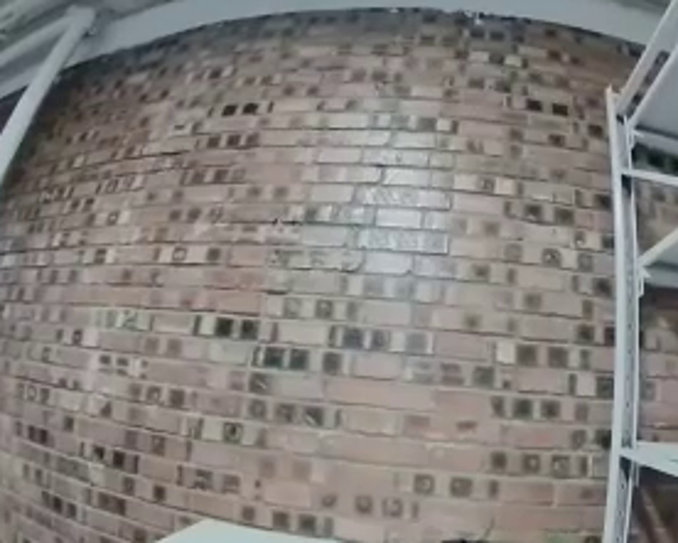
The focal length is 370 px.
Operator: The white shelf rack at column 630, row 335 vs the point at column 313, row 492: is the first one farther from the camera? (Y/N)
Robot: N
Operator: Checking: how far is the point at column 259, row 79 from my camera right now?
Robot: 124.1 centimeters
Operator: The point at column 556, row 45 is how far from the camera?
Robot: 103.9 centimeters
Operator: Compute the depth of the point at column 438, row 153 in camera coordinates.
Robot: 96.3 centimeters
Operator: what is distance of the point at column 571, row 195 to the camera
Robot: 82.9 centimeters
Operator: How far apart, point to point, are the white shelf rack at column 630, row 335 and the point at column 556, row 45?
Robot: 99.4 centimeters
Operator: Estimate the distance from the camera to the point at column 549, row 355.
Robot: 70.0 centimeters
